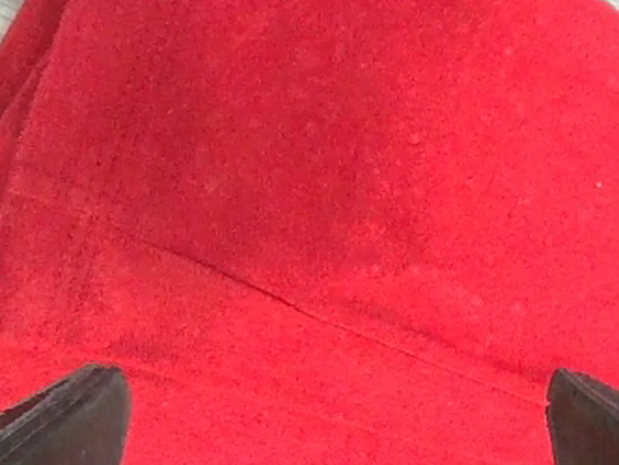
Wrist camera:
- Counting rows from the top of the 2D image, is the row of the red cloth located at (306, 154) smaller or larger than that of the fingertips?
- smaller
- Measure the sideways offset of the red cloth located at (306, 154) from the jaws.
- 0.3 in left
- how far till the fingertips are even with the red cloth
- 2.9 in
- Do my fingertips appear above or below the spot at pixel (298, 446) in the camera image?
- above
